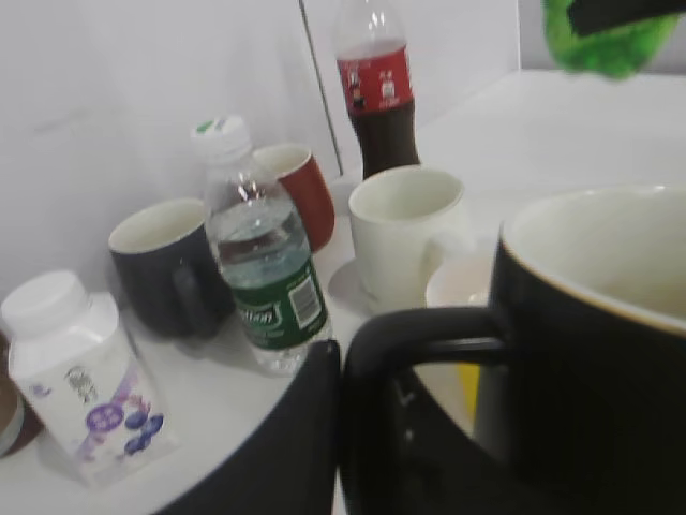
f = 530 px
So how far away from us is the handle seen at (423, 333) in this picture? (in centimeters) 9 cm
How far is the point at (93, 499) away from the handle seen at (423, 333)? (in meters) 0.30 m
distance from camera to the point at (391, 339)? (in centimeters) 9 cm
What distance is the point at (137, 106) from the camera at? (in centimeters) 45 cm
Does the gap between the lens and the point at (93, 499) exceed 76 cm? no
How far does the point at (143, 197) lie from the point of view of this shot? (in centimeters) 47 cm
